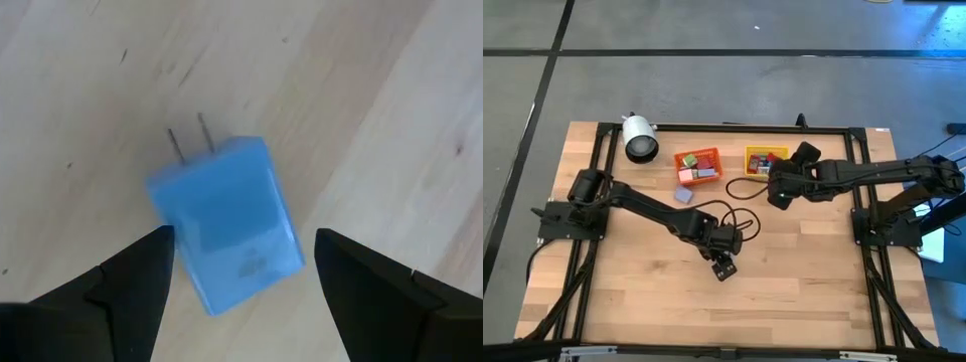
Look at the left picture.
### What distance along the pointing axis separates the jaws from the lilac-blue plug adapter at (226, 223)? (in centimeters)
~0.8 centimeters.

